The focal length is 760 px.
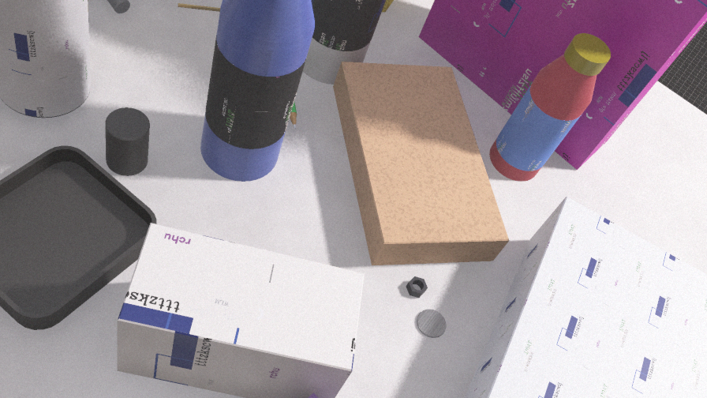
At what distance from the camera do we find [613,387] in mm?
475

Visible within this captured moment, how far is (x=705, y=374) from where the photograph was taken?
19.61 inches

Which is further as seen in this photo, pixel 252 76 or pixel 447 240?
pixel 447 240

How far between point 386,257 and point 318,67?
18.4cm

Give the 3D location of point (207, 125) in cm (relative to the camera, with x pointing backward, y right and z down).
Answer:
(-54.4, -10.5, -5.3)

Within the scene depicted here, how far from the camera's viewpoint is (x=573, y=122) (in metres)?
0.58

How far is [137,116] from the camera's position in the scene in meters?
0.53

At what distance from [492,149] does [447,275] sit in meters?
0.13

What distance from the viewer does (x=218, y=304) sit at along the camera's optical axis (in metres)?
0.43

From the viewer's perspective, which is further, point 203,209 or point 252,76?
point 203,209

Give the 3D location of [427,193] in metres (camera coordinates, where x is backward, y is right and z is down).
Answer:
(-0.566, 0.055, -0.004)

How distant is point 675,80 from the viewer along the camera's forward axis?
6.139ft

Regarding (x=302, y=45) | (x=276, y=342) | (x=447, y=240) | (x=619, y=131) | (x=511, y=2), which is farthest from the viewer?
(x=619, y=131)

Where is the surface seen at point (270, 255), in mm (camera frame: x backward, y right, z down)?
(-454, -50, 34)

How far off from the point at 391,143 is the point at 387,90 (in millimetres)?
55

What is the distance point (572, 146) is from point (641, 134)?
103 mm

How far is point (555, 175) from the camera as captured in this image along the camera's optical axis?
65.6 centimetres

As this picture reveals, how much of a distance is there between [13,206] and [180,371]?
167 millimetres

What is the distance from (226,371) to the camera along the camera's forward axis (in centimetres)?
44.6

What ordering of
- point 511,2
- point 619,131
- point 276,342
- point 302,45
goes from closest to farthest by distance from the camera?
point 276,342 → point 302,45 → point 511,2 → point 619,131

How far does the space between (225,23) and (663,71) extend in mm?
358

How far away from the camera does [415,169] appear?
577 millimetres
